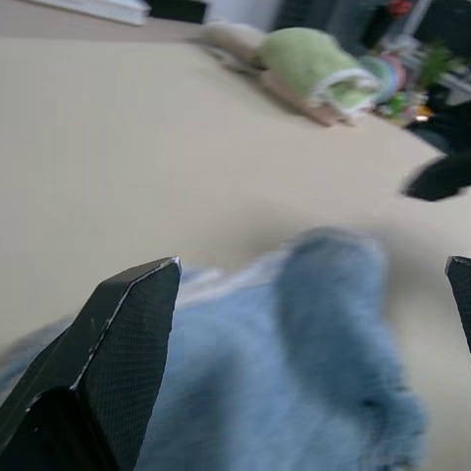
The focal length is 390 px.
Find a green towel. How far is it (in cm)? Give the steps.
Position in the image: (305, 58)
Endpoints: (277, 31), (360, 109)
Size in the image = sqrt((360 - 277)**2 + (109 - 31)**2) = 114 px
Real size ~ 15.3 cm
Distance from the camera = focal length * real size / size in the image = 390 * 15.3 / 114 = 52.3 cm
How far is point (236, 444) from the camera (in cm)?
11.9
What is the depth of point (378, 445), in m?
0.145
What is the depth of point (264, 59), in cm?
52.0
